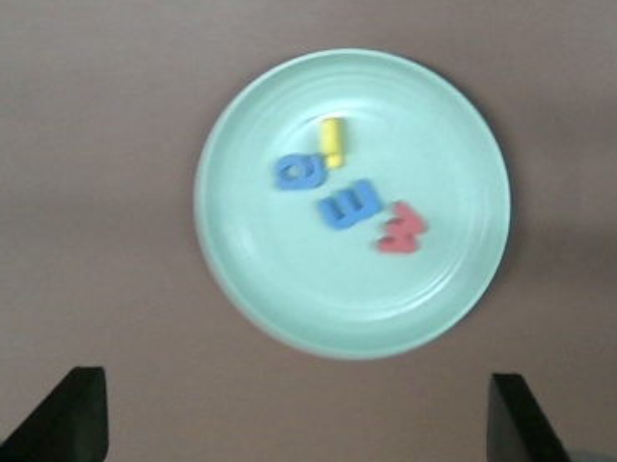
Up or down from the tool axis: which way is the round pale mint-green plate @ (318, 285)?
down

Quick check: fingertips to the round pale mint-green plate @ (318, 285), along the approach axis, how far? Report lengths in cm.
27.7

